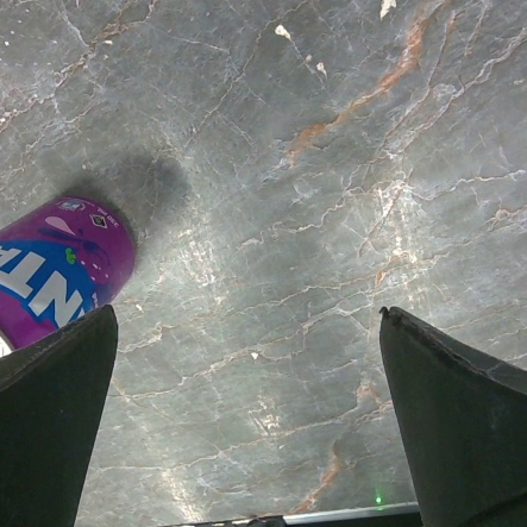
Along the gripper's pointing direction, the purple soda can at x=60, y=263 lies ahead of the fingertips by 50 mm.
The purple soda can at x=60, y=263 is positioned to the gripper's left.
